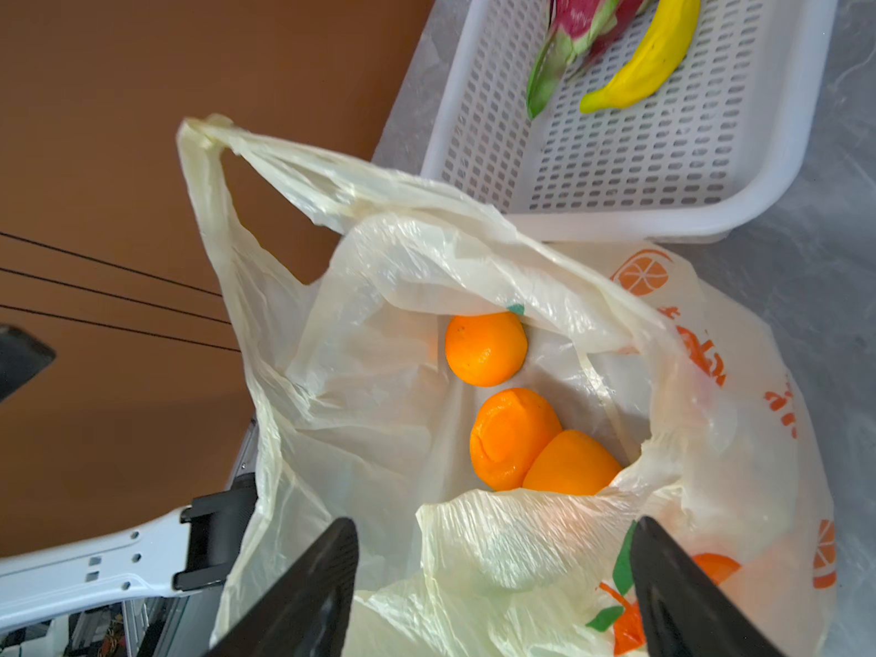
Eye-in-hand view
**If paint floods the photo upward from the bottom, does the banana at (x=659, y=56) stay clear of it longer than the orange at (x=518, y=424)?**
yes

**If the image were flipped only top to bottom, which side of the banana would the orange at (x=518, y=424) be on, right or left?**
left

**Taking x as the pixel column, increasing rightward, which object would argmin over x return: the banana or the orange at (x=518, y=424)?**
the orange

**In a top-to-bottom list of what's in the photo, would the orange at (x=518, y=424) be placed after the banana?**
yes

